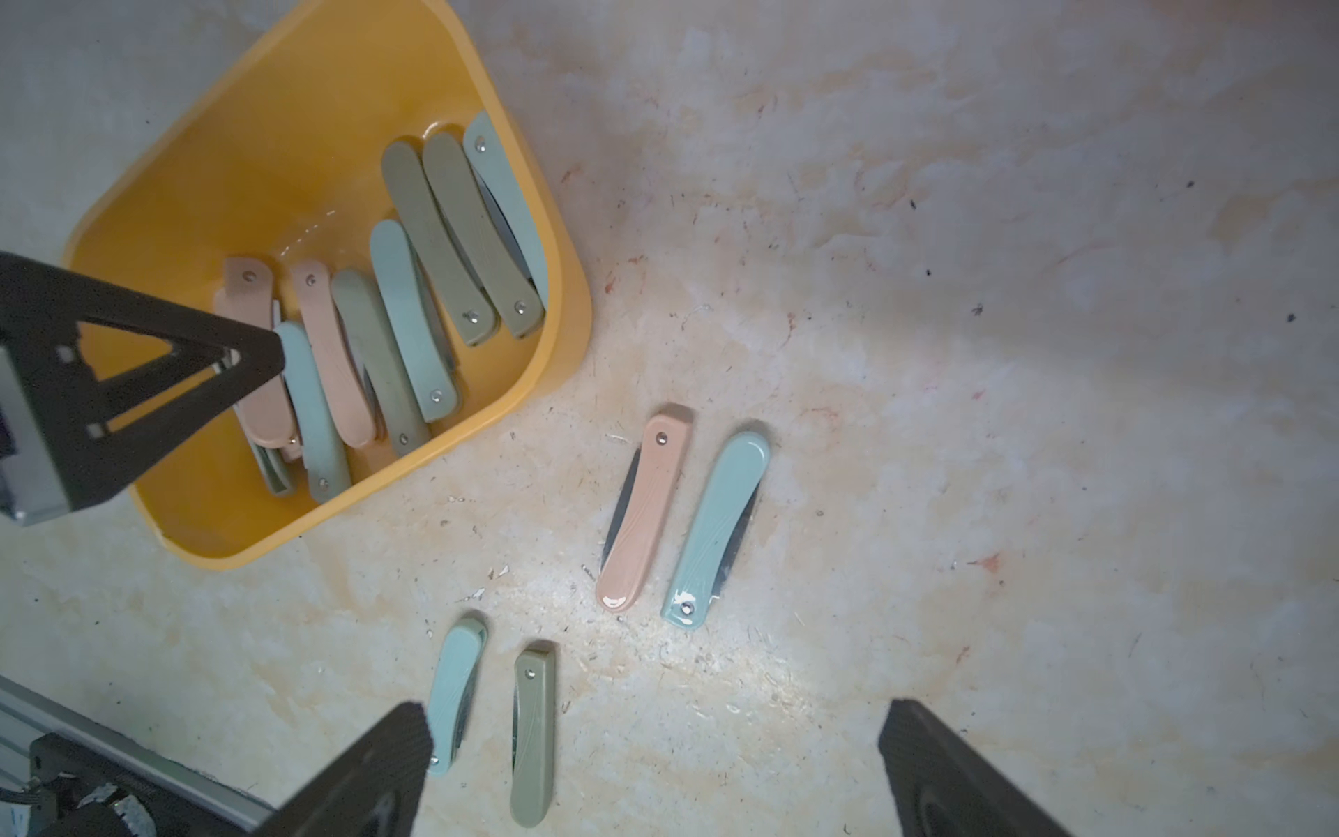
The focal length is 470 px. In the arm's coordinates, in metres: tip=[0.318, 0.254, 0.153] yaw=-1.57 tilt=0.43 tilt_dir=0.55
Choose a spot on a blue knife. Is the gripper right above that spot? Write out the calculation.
Blue knife: pixel (715, 529)
Where the gripper would land: (728, 527)
Error right in the picture ≈ -0.007 m
Error up in the picture ≈ -0.001 m
Picture right, in the arm's axes = (cos(yaw), sin(yaw)) = (cos(-1.57), sin(-1.57)) = (0.001, -1.000)
Picture up, in the arm's axes = (-sin(yaw), cos(yaw)) = (1.000, 0.001)
Move = error right × picture right + error up × picture up = -0.007 × (0.001, -1.000) + (-0.001) × (1.000, 0.001) = (-0.001, 0.007) m
Goal = tip + move = (0.318, 0.254) + (-0.001, 0.007) = (0.317, 0.261) m
Length of the move = √((-0.001)² + 0.007²) = 0.007 m
Lined up (within 0.02 m)? 0.007 < 0.02, so yes
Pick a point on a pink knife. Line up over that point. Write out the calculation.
Pink knife: pixel (640, 508)
Where the gripper would land: (728, 527)
Error right in the picture ≈ -0.043 m
Error up in the picture ≈ 0.006 m
Picture right, in the arm's axes = (cos(yaw), sin(yaw)) = (cos(-1.57), sin(-1.57)) = (0.001, -1.000)
Picture up, in the arm's axes = (-sin(yaw), cos(yaw)) = (1.000, 0.001)
Move = error right × picture right + error up × picture up = -0.043 × (0.001, -1.000) + 0.006 × (1.000, 0.001) = (0.006, 0.043) m
Goal = tip + move = (0.318, 0.254) + (0.006, 0.043) = (0.324, 0.297) m
Length of the move = √(0.006² + 0.043²) = 0.043 m
Lined up before the move (within 0.02 m)? 0.043 ≥ 0.02, so no
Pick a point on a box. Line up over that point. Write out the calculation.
Box: pixel (238, 144)
Where the gripper would land: (728, 527)
Error right in the picture ≈ -0.212 m
Error up in the picture ≈ 0.160 m
Picture right, in the arm's axes = (cos(yaw), sin(yaw)) = (cos(-1.57), sin(-1.57)) = (0.001, -1.000)
Picture up, in the arm's axes = (-sin(yaw), cos(yaw)) = (1.000, 0.001)
Move = error right × picture right + error up × picture up = -0.212 × (0.001, -1.000) + 0.160 × (1.000, 0.001) = (0.160, 0.212) m
Goal = tip + move = (0.318, 0.254) + (0.160, 0.212) = (0.478, 0.466) m
Length of the move = √(0.160² + 0.212²) = 0.266 m
Lined up before the move (within 0.02 m)? 0.266 ≥ 0.02, so no
